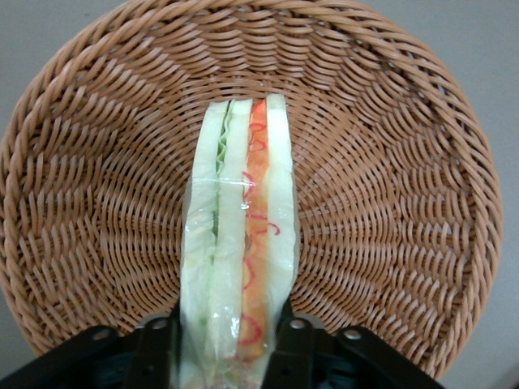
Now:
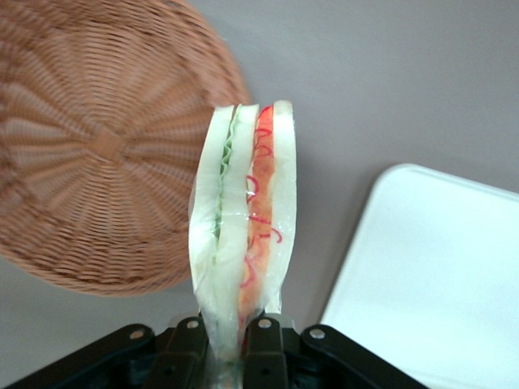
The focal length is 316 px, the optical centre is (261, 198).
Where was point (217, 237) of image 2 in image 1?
moved
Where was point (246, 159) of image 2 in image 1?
moved
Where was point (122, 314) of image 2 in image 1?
out of view
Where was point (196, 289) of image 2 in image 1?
moved
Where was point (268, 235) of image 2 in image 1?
moved
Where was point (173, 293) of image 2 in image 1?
out of view
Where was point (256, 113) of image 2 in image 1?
moved
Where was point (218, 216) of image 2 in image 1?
moved
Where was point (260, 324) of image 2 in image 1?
on the gripper
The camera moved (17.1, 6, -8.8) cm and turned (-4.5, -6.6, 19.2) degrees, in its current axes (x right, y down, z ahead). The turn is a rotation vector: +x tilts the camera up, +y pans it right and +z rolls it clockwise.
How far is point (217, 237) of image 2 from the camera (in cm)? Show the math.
Match in image 1: it moved, so can't triangulate
Depth by eye ~ 13.6 cm
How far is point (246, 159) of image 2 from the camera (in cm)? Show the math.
Match in image 1: it moved, so can't triangulate
Depth by eye ~ 15.7 cm
